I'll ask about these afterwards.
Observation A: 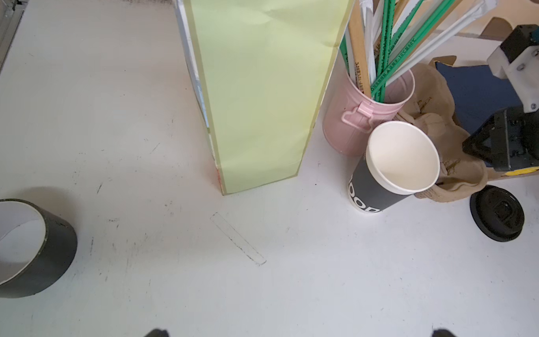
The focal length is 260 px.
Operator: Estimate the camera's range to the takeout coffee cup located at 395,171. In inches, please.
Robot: 11.1 inches
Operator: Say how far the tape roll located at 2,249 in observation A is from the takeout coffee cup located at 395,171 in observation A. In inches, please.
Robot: 17.4 inches
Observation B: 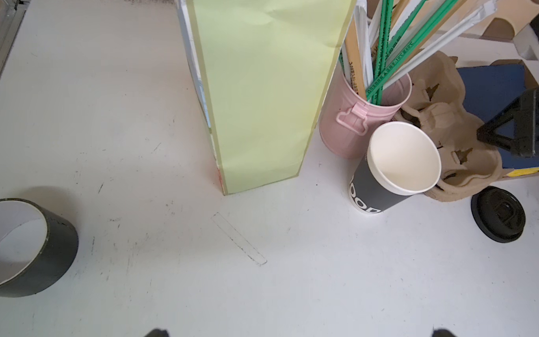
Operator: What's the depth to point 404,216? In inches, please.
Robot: 14.7 inches
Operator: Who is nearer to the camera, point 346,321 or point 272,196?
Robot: Point 346,321
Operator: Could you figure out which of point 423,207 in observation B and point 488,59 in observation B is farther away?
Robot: Point 488,59 in observation B
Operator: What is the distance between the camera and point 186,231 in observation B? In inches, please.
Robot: 13.5 inches
